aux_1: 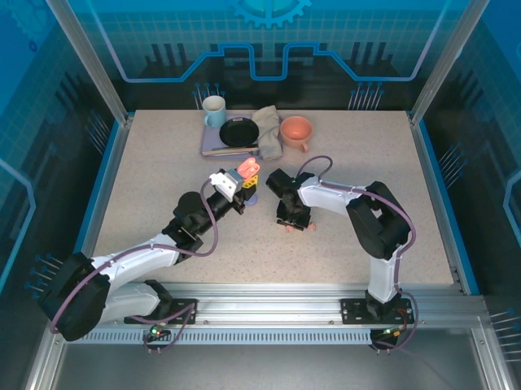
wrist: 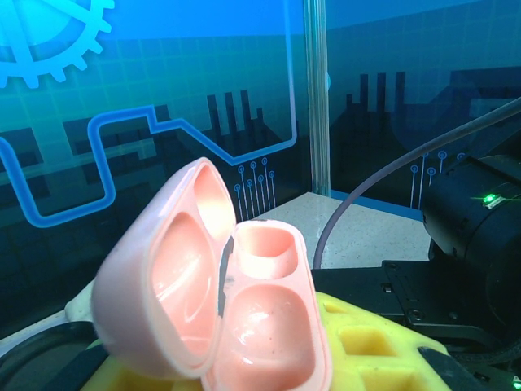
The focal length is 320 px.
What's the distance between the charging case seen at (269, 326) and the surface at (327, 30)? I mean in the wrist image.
About 83.1 centimetres.
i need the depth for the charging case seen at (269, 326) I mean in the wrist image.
About 6.2 centimetres.
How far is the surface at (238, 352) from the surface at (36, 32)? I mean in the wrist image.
About 54.6 centimetres.
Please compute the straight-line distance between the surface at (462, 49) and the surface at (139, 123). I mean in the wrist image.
About 60.1 centimetres.
